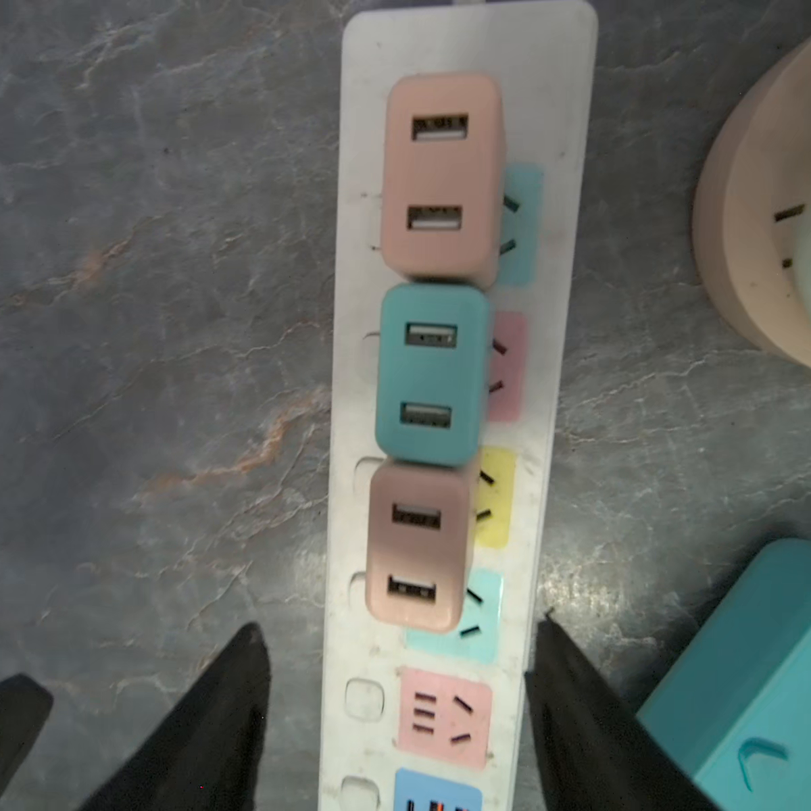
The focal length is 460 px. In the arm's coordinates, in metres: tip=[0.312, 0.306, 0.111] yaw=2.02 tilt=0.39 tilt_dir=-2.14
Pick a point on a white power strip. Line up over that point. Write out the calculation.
White power strip: at (530, 43)
Spot straight below the gripper: (416, 594)
Offset right in the image: about 0.025 m
Offset up in the image: about 0.144 m
Image right, in the arm's axes = (cos(yaw), sin(yaw)) = (cos(2.02), sin(2.02)) = (-0.434, 0.901)
Image up, in the arm's axes = (-sin(yaw), cos(yaw)) = (-0.901, -0.434)
Move = offset right * image right + offset up * image up = 0.025 * (-0.434, 0.901) + 0.144 * (-0.901, -0.434) = (-0.141, -0.040) m
Goal = tip + move = (0.312, 0.306) + (-0.141, -0.040) = (0.171, 0.266) m
Length of the move = sqrt((-0.141)^2 + (-0.040)^2) = 0.147 m
Lined up before the move (within 0.02 m)? 0.147 >= 0.02, so no
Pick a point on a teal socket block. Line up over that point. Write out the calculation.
Teal socket block: at (435, 319)
Spot straight below the gripper: (416, 594)
Offset right in the image: about 0.004 m
Offset up in the image: about 0.066 m
Image right, in the arm's axes = (cos(yaw), sin(yaw)) = (cos(2.02), sin(2.02)) = (-0.434, 0.901)
Image up, in the arm's axes = (-sin(yaw), cos(yaw)) = (-0.901, -0.434)
Move = offset right * image right + offset up * image up = 0.004 * (-0.434, 0.901) + 0.066 * (-0.901, -0.434) = (-0.061, -0.025) m
Goal = tip + move = (0.312, 0.306) + (-0.061, -0.025) = (0.251, 0.281) m
Length of the move = sqrt((-0.061)^2 + (-0.025)^2) = 0.066 m
Lined up before the move (within 0.02 m)? 0.066 >= 0.02, so no
